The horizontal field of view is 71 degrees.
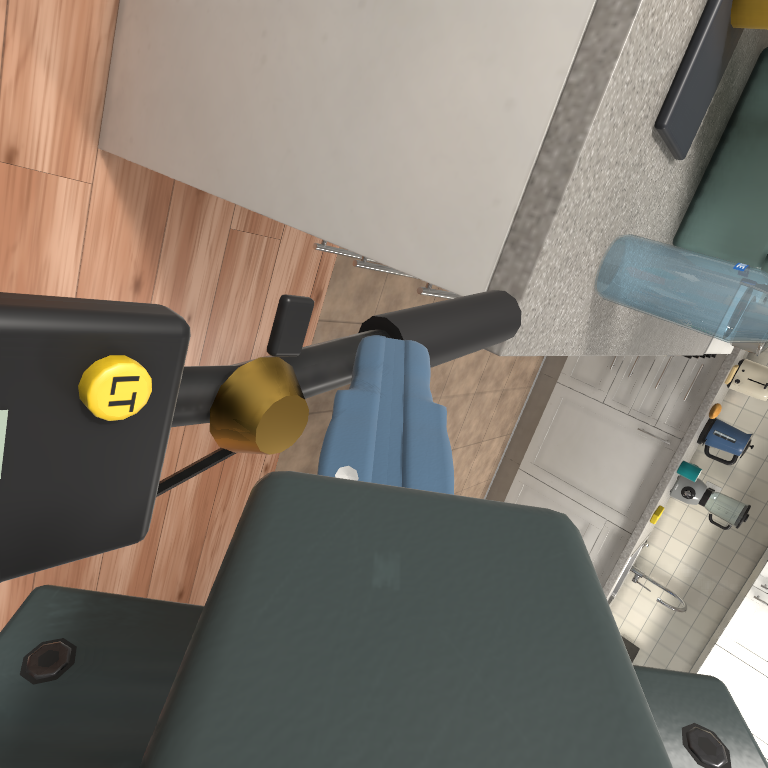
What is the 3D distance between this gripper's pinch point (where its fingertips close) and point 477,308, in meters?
0.147

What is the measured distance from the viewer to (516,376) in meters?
3.045

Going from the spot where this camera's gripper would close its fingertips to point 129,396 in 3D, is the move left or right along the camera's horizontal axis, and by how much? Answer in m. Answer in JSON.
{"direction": "left", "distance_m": 0.065}

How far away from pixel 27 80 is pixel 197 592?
4.873 ft

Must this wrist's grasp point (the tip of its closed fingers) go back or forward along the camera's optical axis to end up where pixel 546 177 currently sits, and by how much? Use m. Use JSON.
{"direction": "forward", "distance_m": 0.317}

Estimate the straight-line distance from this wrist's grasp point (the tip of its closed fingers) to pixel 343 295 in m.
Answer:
1.540

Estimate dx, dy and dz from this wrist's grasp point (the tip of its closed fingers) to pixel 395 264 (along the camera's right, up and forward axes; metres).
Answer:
(0.010, 0.126, 0.424)

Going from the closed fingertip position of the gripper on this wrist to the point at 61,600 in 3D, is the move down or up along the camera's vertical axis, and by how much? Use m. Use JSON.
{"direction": "down", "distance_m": 0.031}

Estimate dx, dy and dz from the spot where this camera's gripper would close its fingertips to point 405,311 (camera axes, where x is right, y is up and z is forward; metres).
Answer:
(0.009, 0.030, 0.103)

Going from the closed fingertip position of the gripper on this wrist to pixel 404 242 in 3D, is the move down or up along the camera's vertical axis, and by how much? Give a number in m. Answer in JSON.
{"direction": "up", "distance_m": 0.148}

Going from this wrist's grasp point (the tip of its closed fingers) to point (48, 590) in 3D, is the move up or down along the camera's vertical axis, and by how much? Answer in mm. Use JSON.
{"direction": "down", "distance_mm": 30}

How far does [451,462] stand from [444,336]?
0.170m

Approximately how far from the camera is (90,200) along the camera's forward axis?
1.031m

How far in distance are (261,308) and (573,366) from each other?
2160 millimetres

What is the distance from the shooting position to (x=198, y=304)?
1307 millimetres

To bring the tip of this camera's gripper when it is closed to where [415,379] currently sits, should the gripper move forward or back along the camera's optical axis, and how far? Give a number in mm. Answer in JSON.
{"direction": "back", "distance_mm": 27}

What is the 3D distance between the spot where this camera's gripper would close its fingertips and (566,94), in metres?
0.423

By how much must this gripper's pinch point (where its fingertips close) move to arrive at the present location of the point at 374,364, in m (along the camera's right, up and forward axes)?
(-0.005, -0.002, -0.023)

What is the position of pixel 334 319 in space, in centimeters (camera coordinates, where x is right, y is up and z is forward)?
(-15.7, 20.5, 169.5)

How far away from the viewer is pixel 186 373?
0.596 feet
